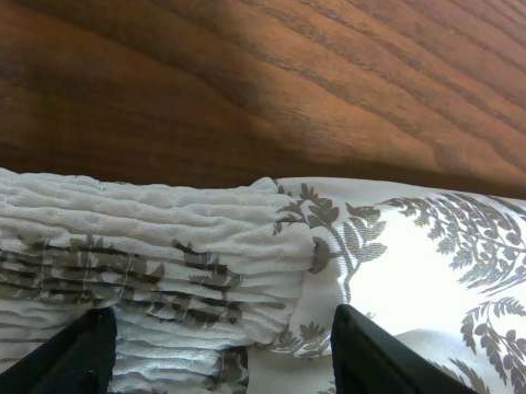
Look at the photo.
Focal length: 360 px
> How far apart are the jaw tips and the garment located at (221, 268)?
1.6 cm
